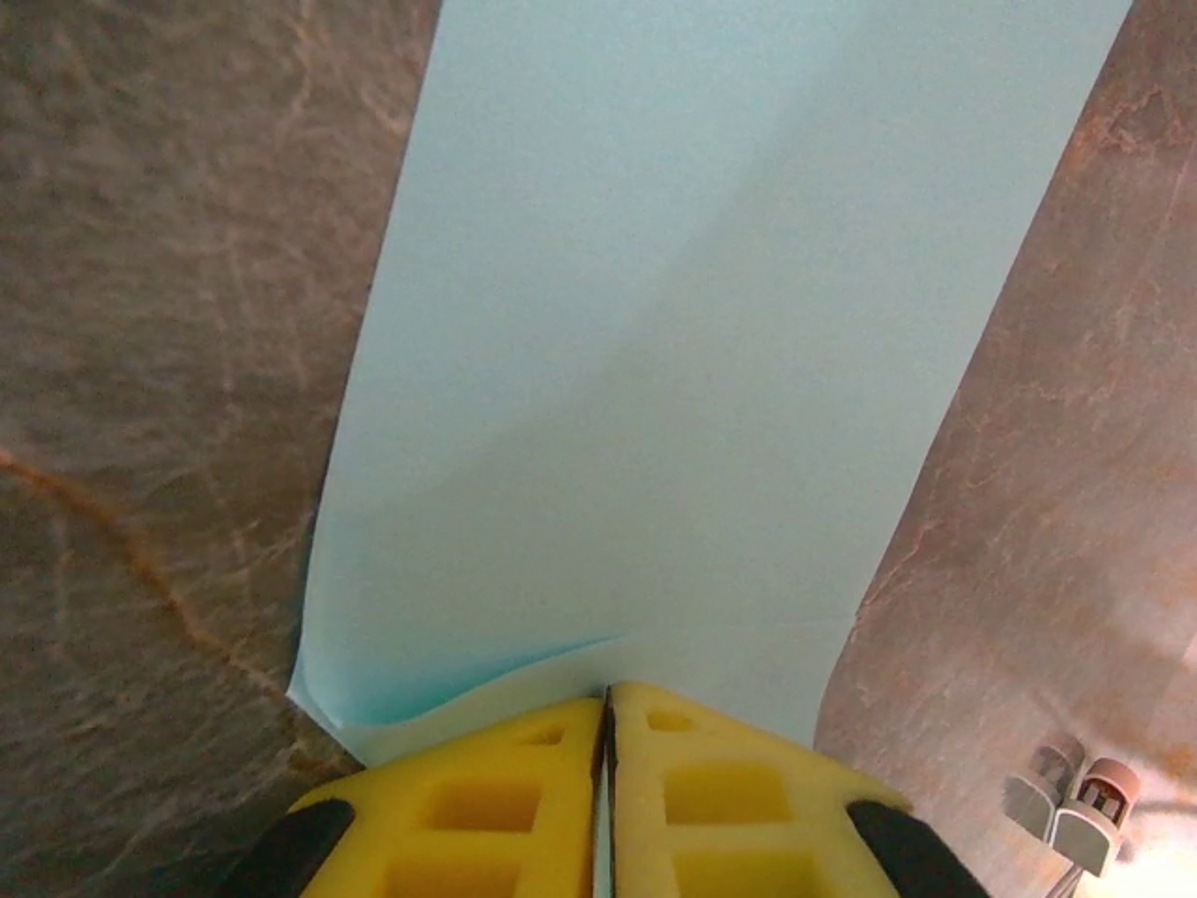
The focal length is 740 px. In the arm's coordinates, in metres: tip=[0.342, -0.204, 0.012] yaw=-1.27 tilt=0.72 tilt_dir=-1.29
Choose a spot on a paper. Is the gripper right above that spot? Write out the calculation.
Paper: pixel (704, 238)
Spot straight below the gripper: (597, 721)
Error right in the picture ≈ 0.015 m
Error up in the picture ≈ 0.059 m
Picture right, in the arm's axes = (cos(yaw), sin(yaw)) = (cos(-1.27), sin(-1.27)) = (0.296, -0.955)
Picture up, in the arm's axes = (-sin(yaw), cos(yaw)) = (0.955, 0.296)
Move = error right × picture right + error up × picture up = 0.015 × (0.296, -0.955) + 0.059 × (0.955, 0.296) = (0.061, 0.003) m
Goal = tip + move = (0.342, -0.204) + (0.061, 0.003) = (0.403, -0.201) m
Distance to move = √(0.061² + 0.003²) = 0.061 m
Lined up (within 0.02 m)? 0.061 ≥ 0.02, so no
